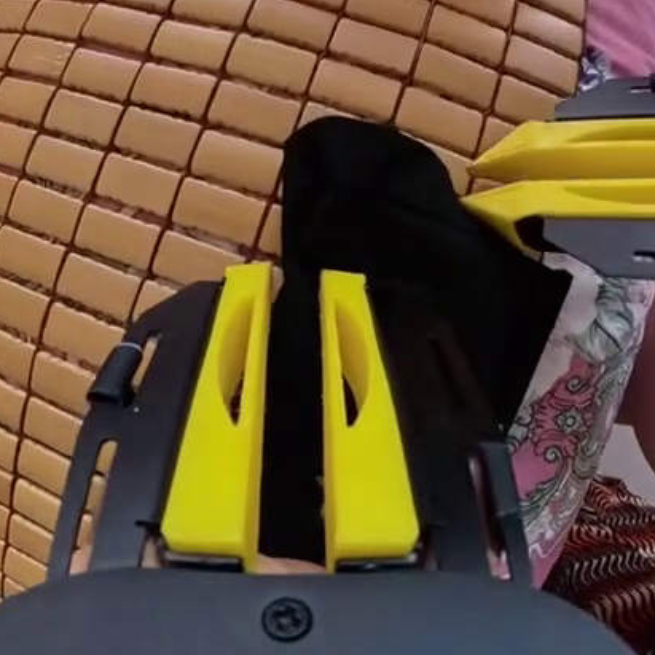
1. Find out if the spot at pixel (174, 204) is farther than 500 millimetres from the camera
No.
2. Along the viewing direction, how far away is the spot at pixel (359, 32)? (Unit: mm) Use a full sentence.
From the lens, the spot at pixel (359, 32) is about 201 millimetres away.
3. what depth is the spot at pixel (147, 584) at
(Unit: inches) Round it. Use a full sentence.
Relative to the camera, the spot at pixel (147, 584) sits at a depth of 2 inches.
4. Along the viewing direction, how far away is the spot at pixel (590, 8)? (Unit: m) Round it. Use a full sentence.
The spot at pixel (590, 8) sits 0.20 metres from the camera.
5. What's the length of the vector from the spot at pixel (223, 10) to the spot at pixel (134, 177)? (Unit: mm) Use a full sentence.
The spot at pixel (223, 10) and the spot at pixel (134, 177) sit about 104 millimetres from each other.
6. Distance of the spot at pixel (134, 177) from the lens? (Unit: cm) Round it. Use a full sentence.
The spot at pixel (134, 177) is at a depth of 20 centimetres.
